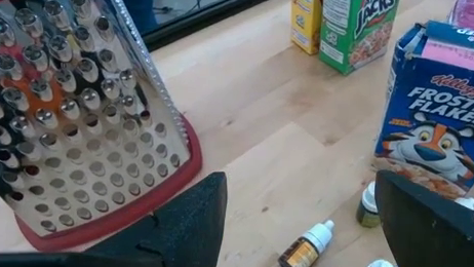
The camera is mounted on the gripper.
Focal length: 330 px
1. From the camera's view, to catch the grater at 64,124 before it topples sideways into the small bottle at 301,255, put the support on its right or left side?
right
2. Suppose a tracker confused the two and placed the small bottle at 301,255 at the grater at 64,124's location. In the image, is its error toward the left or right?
left
